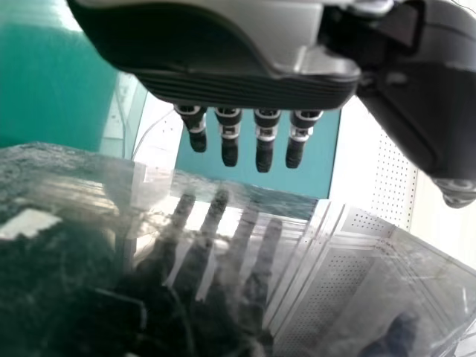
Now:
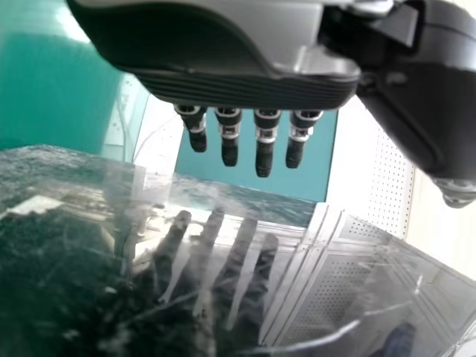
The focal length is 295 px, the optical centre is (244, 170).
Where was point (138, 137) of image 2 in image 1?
[138, 129]
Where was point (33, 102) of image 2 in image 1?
[26, 95]
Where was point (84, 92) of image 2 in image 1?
[81, 84]
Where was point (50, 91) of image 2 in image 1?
[44, 83]
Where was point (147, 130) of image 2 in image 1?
[147, 122]
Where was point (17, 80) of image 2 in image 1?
[7, 72]
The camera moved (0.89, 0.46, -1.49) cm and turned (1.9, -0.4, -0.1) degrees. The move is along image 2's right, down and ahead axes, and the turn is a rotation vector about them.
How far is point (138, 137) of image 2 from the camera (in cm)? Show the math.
In image 1: (138, 129)
Lens distortion: too large to triangulate
Estimated depth ≈ 43.5 cm
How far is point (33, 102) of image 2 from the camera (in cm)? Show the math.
In image 1: (26, 95)
Lens distortion: too large to triangulate
Estimated depth ≈ 15.6 cm
